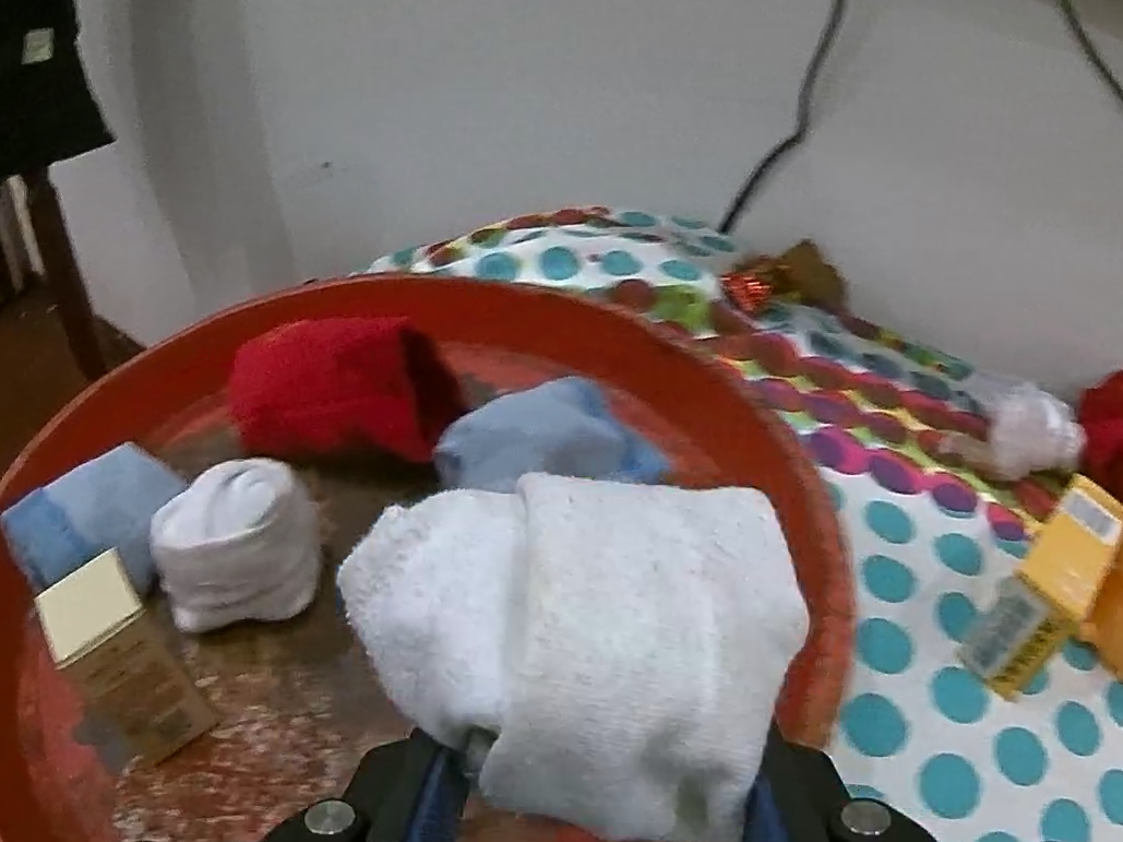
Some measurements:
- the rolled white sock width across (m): 0.061
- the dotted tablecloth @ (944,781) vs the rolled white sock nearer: rolled white sock
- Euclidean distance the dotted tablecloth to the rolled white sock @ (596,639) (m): 0.220
